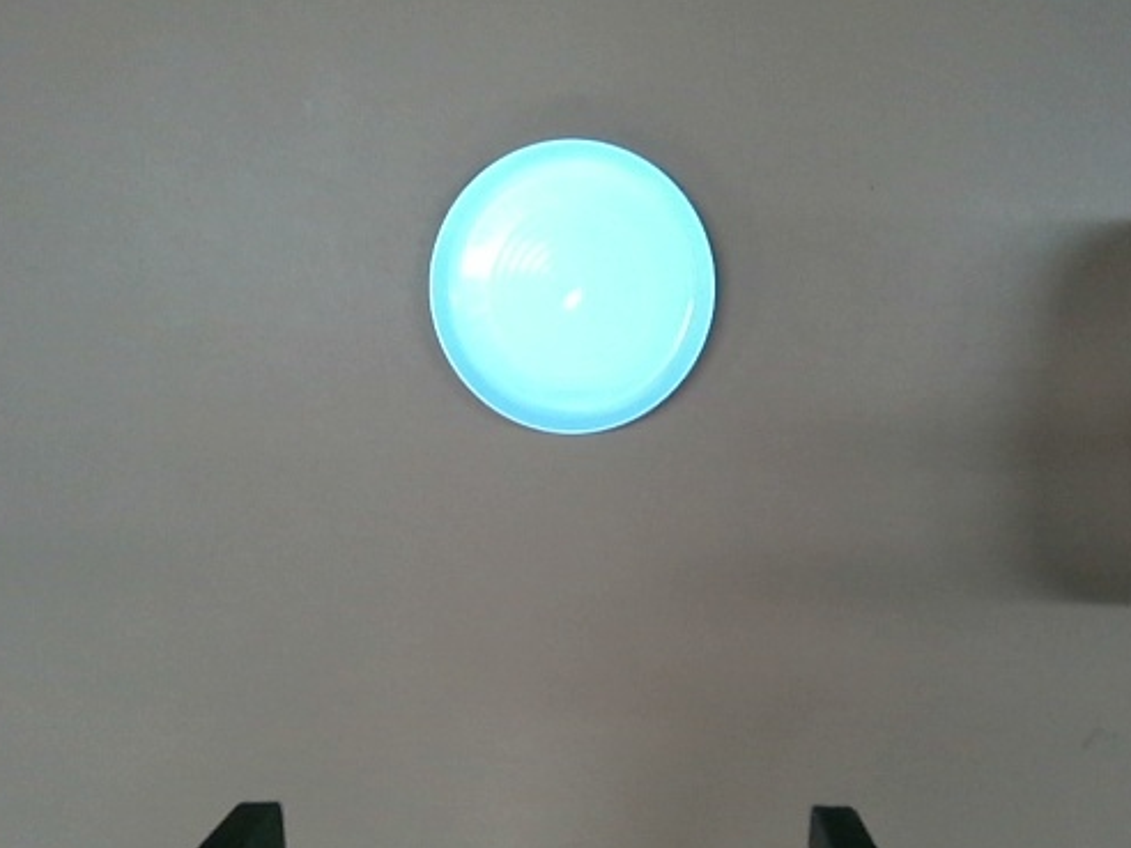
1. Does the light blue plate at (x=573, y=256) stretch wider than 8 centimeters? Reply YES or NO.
YES
